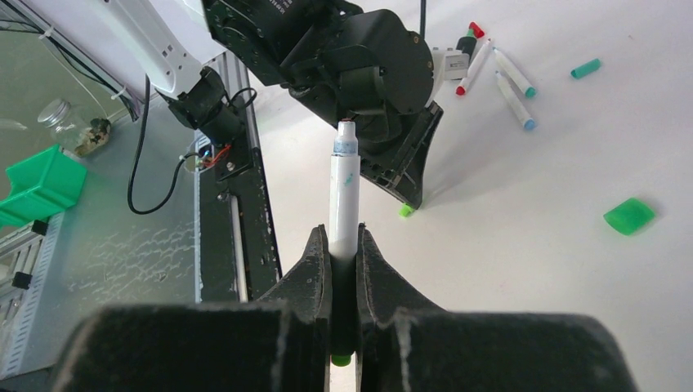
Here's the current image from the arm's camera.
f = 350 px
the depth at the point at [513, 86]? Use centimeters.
approximately 46.4 centimeters

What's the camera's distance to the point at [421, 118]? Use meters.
approximately 0.343 meters

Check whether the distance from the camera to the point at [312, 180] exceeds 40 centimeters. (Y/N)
Y

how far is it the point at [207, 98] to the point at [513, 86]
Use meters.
approximately 0.445 meters

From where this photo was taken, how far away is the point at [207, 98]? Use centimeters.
approximately 54.5 centimeters

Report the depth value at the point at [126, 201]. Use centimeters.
approximately 66.4 centimeters

